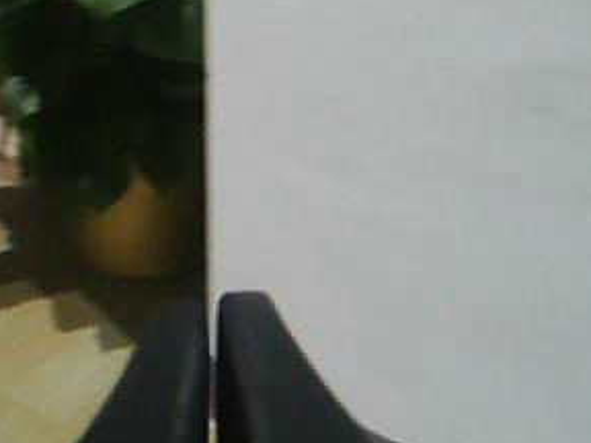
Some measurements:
whether pixel (126, 72) is farther from the viewer than pixel (575, 85)
True or false? true
What's the distance to the white wall near (534, 74) from the camera position (meters)? 1.10 metres
Estimate how far from the lens pixel (583, 372) is. (Unit: meters) 1.22 metres
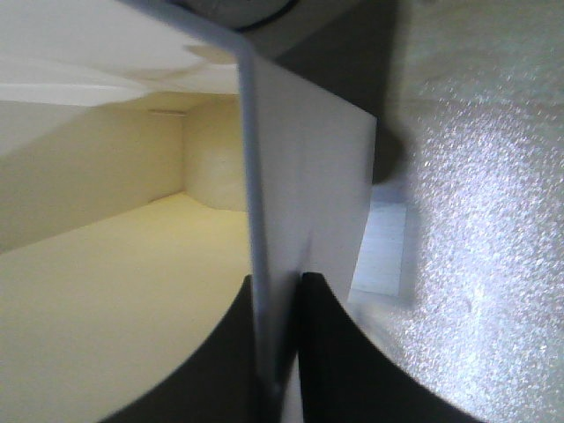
whether the thin white wall near (303, 185) is farther from the viewer than pixel (192, 376)
True or false? true
What's the distance to pixel (312, 337) from the camera position (meters)? 0.08 metres
Estimate how far from the lens pixel (261, 95) is. (Unit: meters) 0.08 metres
